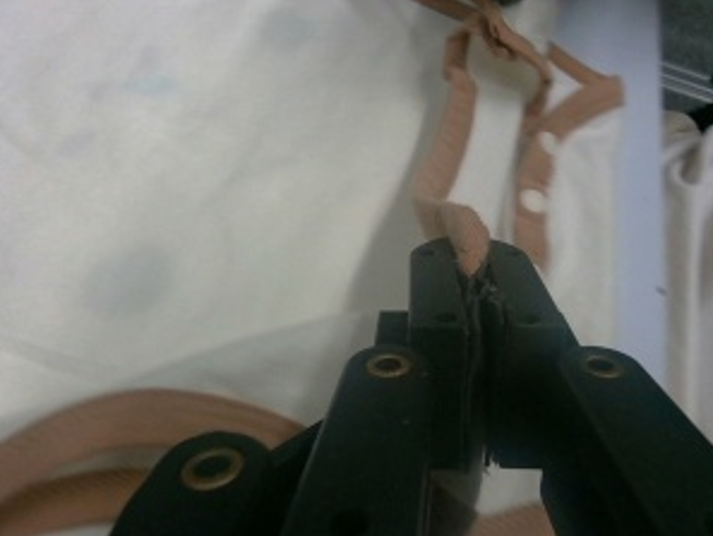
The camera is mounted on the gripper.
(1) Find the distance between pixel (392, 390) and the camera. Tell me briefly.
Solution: Close to 0.068 meters.
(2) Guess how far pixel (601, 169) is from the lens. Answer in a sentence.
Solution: The depth is 0.173 meters.
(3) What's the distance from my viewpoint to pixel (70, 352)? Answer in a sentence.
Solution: The depth is 0.135 meters.
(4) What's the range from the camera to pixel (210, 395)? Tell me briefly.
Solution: Approximately 0.108 meters.
